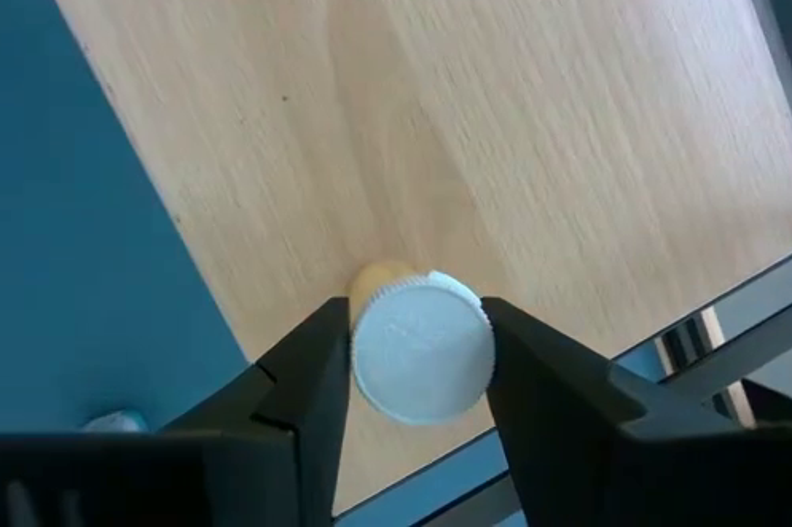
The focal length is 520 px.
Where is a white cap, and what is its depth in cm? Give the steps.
Location: (421, 335)
Edge pixels: (423, 276), (423, 424)
Apparent span = 424 − 276 = 148 px
True span ≈ 2.6 cm
Depth = focal length × true span / apparent span = 520 × 2.6 / 148 = 9.1 cm
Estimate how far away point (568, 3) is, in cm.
16.0
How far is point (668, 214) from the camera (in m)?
0.170
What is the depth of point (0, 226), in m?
0.270
